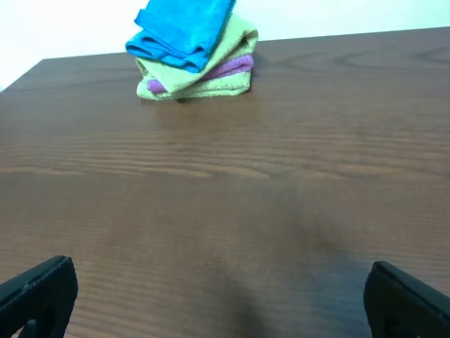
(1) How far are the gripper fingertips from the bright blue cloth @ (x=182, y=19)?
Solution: ~408 mm.
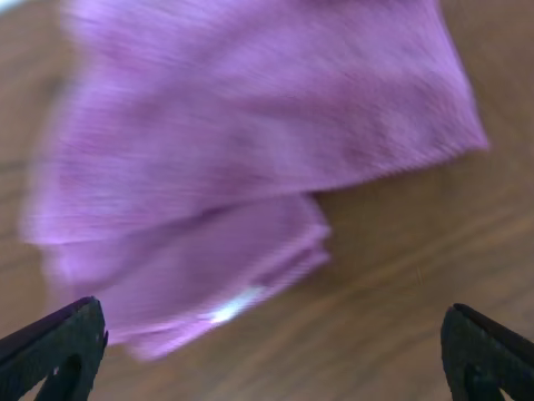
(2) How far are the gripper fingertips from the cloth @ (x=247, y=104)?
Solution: ~106 mm.
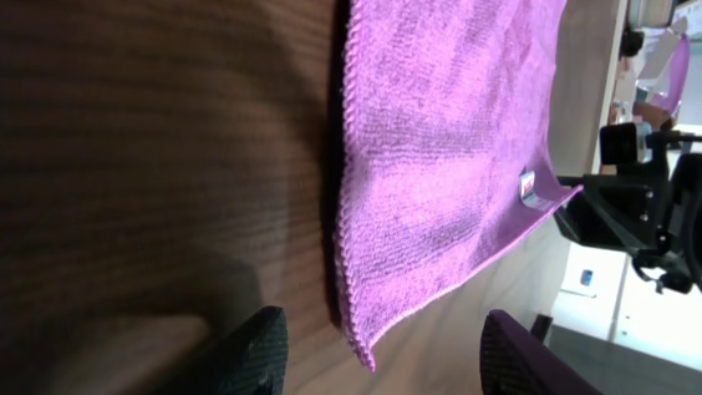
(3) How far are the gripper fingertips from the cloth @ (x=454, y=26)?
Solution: ~119 mm.
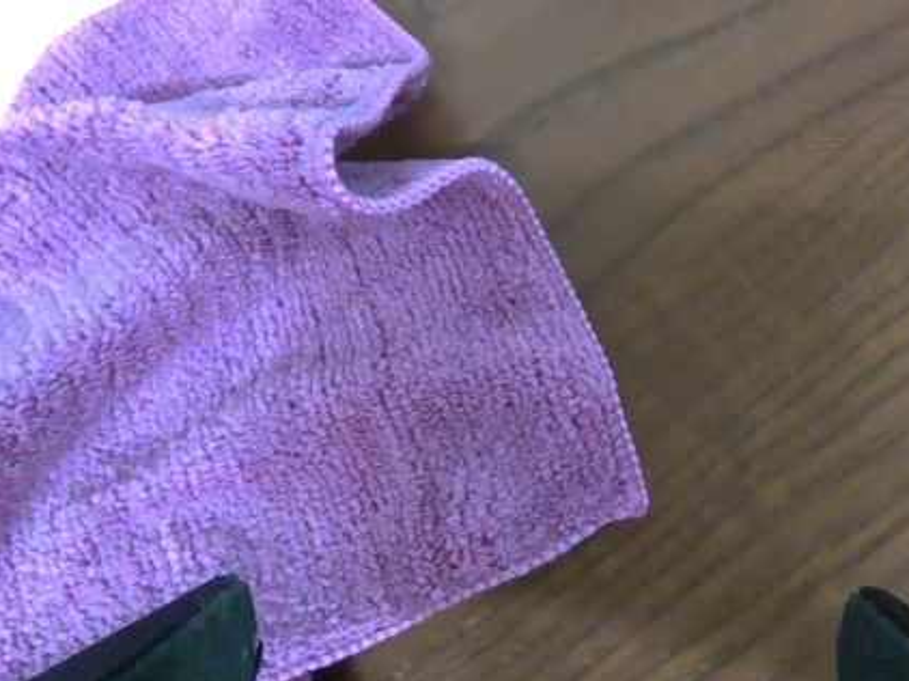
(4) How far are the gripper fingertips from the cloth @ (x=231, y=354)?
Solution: ~96 mm.
